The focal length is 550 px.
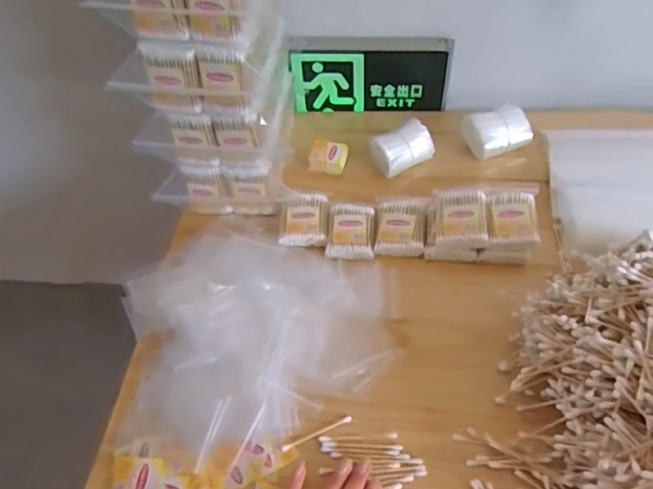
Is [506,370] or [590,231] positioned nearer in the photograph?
[506,370]

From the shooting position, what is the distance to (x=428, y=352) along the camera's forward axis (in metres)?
0.551

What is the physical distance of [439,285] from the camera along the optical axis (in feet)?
1.962

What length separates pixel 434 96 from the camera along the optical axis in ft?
2.524

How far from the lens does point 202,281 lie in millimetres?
578

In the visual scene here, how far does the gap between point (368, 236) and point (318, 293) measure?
0.100m

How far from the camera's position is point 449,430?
502 millimetres

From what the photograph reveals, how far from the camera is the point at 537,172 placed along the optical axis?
72.8 centimetres

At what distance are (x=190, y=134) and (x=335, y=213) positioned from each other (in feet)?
0.620

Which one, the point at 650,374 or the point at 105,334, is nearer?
the point at 650,374

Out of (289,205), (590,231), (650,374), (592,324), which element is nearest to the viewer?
(650,374)

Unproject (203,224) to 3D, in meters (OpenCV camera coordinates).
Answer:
(-0.153, -0.025, 0.683)

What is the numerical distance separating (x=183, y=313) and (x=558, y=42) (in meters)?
0.573

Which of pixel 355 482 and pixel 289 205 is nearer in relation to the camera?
pixel 355 482

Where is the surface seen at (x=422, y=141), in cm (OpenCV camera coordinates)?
(12.4, -13.3, 70.5)

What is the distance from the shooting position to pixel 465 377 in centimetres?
53.0

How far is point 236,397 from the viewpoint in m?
0.524

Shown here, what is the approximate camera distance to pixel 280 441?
0.513 meters

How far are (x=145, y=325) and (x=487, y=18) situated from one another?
0.570 metres

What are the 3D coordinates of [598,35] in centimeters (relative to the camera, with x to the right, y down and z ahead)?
(34.4, -26.4, 69.4)

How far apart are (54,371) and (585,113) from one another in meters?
1.184

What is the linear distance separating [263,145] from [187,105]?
4.10 inches

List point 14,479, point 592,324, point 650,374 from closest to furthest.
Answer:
point 650,374, point 592,324, point 14,479
